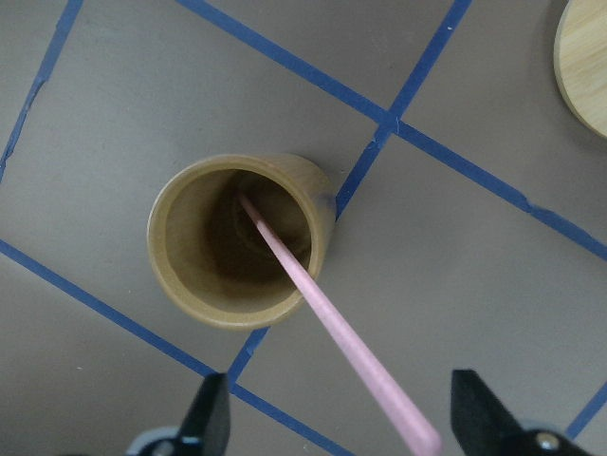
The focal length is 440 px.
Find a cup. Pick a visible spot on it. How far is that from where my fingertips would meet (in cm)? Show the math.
Where the fingertips would meet: at (338, 390), depth ~ 16.0 cm
Cup: at (215, 268), depth ~ 25.5 cm
Ahead = object depth - fingertip depth = 25.5 - 16.0 = 9.5 cm
Right of the fingertips ~ -6.5 cm
Down from the fingertips ~ -3.5 cm
Distance = sqrt(ahead**2 + right**2 + down**2) = sqrt(9.5**2 + (-6.5)**2 + (-3.5)**2) = 12.0 cm
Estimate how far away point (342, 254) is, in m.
0.323
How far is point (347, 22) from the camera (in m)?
0.295
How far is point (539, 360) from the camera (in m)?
0.320
